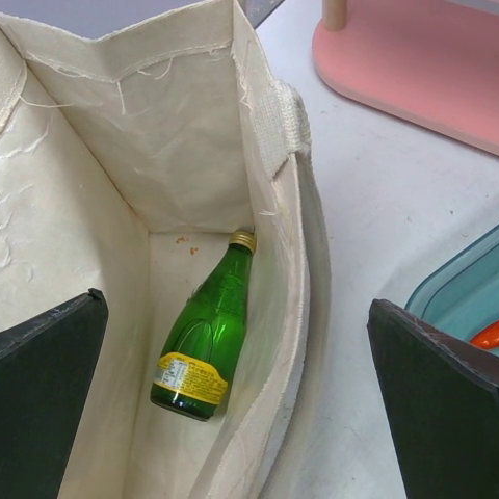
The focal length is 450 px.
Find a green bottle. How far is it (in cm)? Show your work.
Location: (205, 340)
Endpoints: (181, 413), (241, 230)
Apparent span = √((241 − 181)² + (413 − 230)²) = 193 px
True span ≈ 18.8 cm
Depth = focal length × true span / apparent span = 450 × 18.8 / 193 = 43.8 cm
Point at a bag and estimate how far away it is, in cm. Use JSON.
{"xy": [113, 148], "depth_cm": 32.9}
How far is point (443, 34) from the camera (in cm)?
54.1
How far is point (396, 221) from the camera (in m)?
0.486
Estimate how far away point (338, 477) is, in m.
0.399
